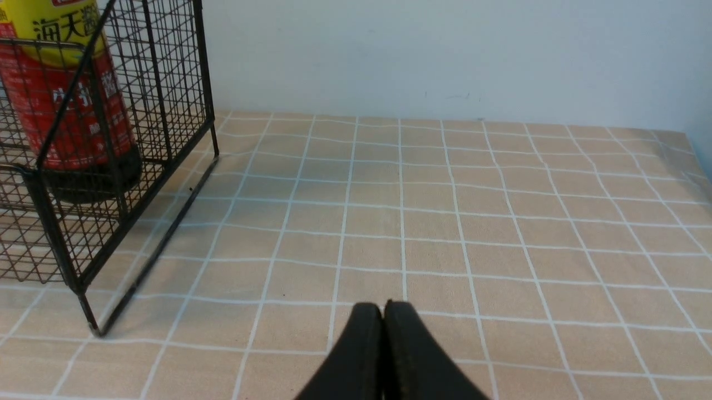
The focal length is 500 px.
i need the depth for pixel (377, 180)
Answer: Approx. 19.7 inches.
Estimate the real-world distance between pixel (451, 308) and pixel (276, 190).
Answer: Approx. 8.1 inches.
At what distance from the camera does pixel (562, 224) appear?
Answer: Approx. 17.9 inches.
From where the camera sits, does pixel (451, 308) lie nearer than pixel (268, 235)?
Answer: Yes.
